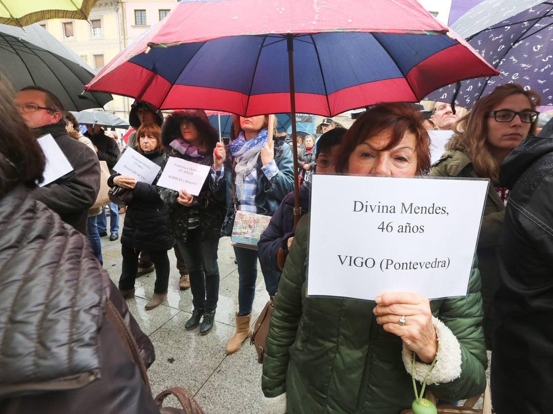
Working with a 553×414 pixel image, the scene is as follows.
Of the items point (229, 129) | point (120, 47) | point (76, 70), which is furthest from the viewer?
point (120, 47)

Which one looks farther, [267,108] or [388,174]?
[267,108]

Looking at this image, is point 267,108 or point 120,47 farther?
point 120,47

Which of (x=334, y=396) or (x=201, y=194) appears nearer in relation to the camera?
(x=334, y=396)

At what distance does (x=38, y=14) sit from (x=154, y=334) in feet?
8.80

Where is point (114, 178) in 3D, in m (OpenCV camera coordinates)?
(-1.53, -0.27, 2.98)

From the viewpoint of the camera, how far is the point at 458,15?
2092 millimetres

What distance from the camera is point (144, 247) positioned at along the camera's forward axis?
3295 millimetres

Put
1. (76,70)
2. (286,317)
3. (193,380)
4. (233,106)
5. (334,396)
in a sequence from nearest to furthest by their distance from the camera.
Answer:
(334,396) → (286,317) → (233,106) → (193,380) → (76,70)

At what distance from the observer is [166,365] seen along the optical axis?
2676 millimetres

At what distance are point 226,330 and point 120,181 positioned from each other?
5.85 feet

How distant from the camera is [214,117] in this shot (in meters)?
5.30

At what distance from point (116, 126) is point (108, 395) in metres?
9.71

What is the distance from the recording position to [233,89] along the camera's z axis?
2.00 meters

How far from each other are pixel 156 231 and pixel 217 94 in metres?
1.81

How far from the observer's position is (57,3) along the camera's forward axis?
182 centimetres

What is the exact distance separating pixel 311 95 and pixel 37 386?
207 cm

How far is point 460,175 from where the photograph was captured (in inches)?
73.9

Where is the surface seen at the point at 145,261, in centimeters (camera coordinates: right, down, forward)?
(-186, 78, 446)

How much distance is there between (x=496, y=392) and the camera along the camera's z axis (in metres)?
1.30

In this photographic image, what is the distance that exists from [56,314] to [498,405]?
167 centimetres

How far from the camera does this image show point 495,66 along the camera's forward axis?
2266 mm

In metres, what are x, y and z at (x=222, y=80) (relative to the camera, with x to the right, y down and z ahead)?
(-0.33, -0.80, 1.94)
